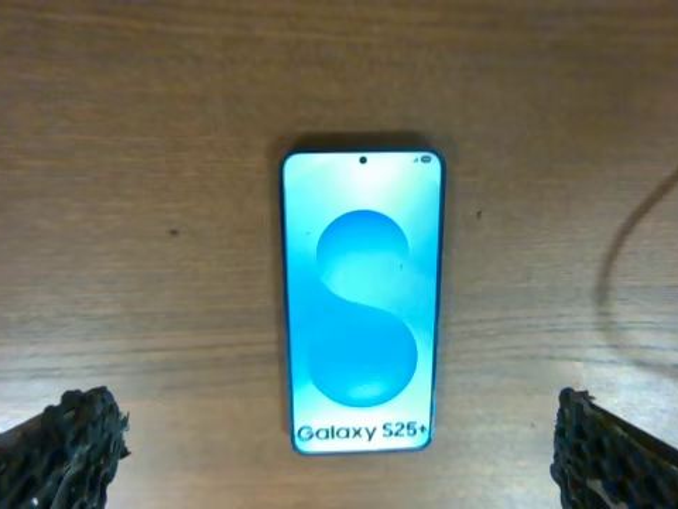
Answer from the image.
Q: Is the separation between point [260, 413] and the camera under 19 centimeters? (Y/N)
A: N.
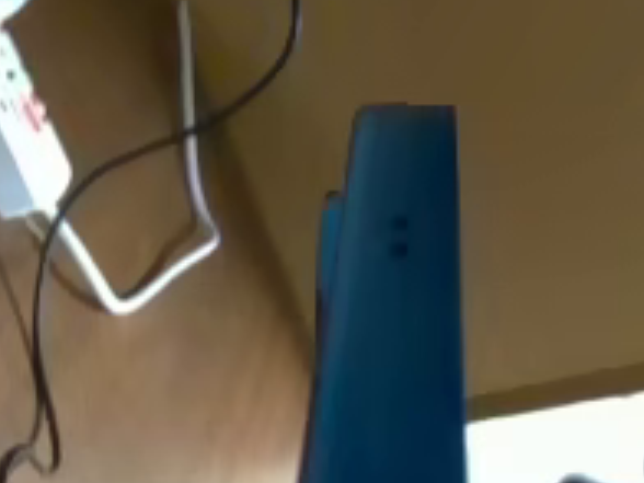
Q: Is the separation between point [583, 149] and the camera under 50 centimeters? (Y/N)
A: N.
